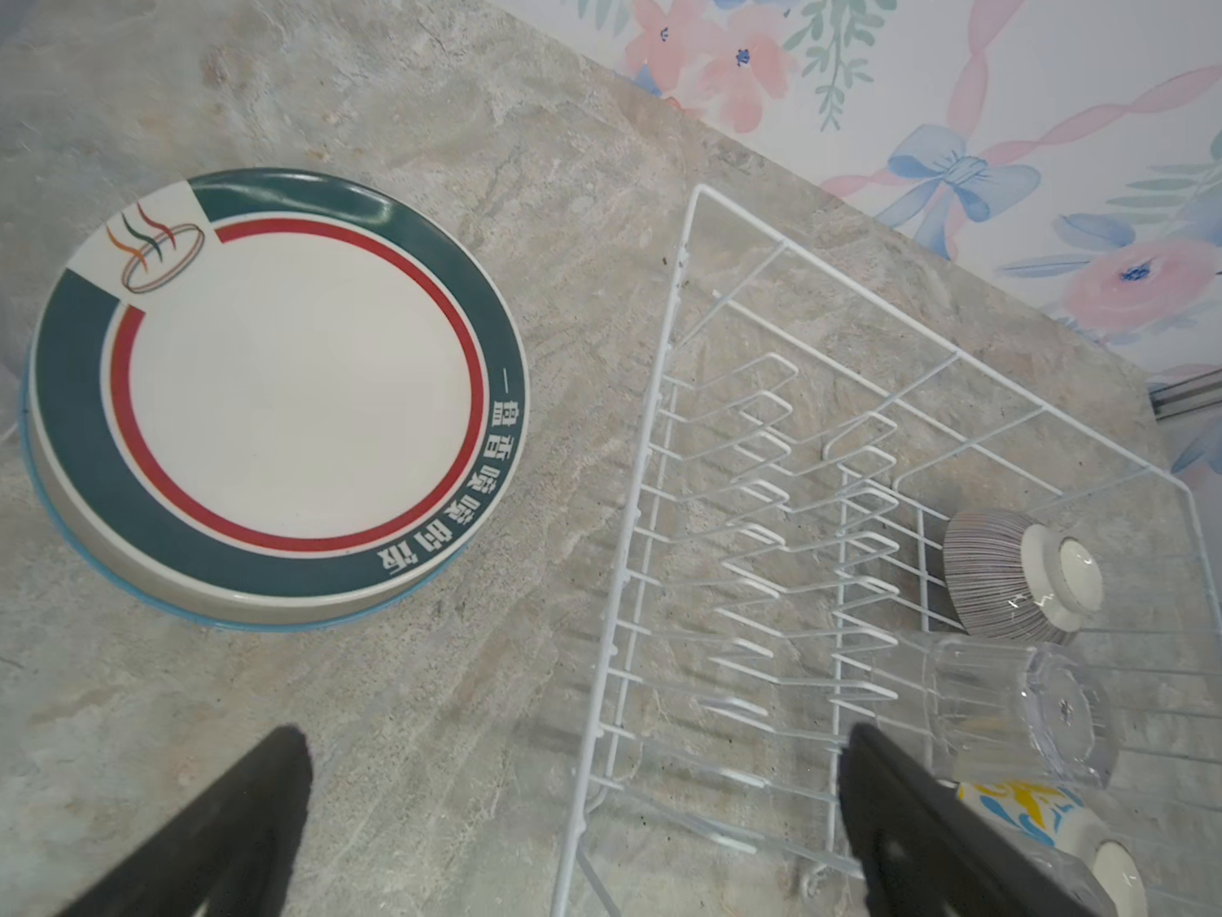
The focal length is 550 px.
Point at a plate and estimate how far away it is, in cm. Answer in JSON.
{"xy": [276, 392], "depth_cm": 25.6}
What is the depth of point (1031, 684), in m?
0.285
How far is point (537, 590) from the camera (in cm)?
31.1
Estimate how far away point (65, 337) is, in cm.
21.5
